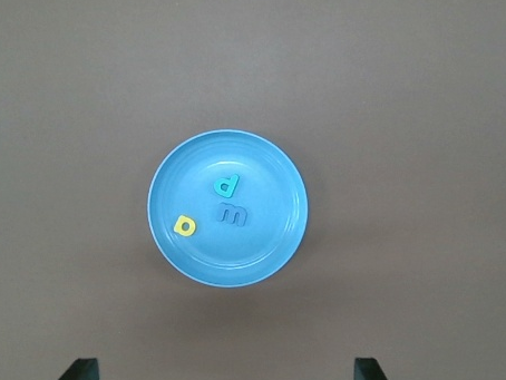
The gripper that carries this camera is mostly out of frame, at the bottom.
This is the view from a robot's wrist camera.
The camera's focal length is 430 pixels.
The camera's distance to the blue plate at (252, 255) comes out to 0.560 metres.
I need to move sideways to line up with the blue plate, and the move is 0.006 metres right.
